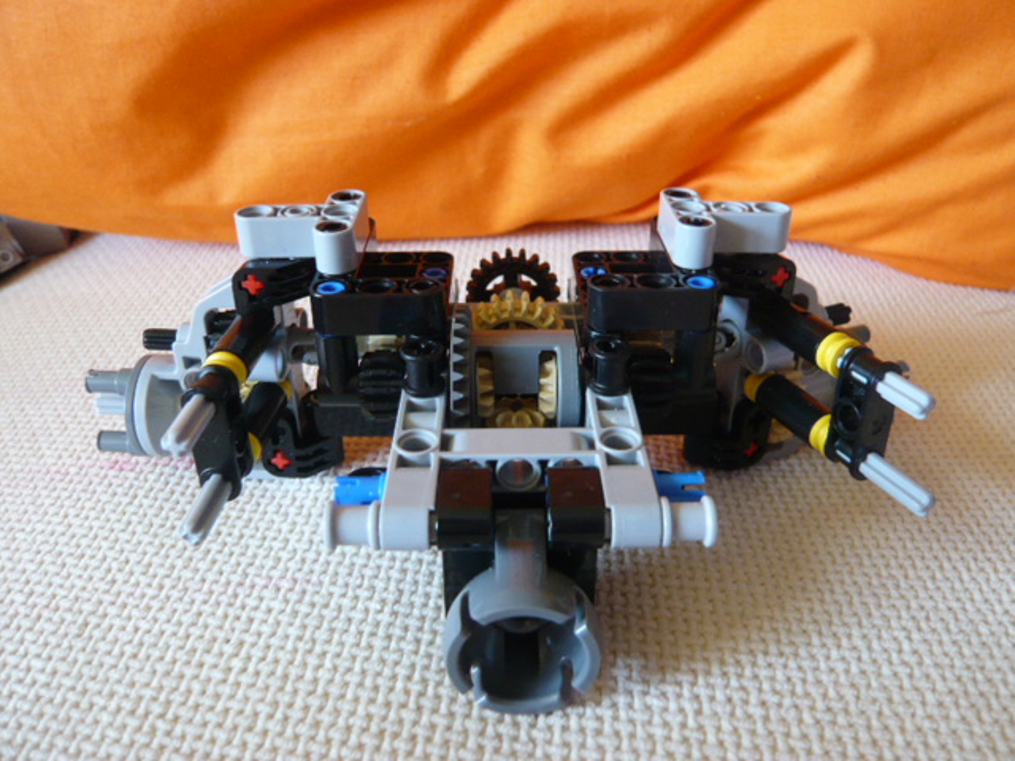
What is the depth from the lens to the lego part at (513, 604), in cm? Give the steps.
Edges: (521, 511), (521, 714)
Actual size parallel to the image plane ≈ 3.0 cm
Size in pixels = 714 − 511 = 203 px
Focal length ≈ 820 px
Depth = focal length × actual size ÷ size in pixels = 820 × 3.0 ÷ 203 = 12.1 cm
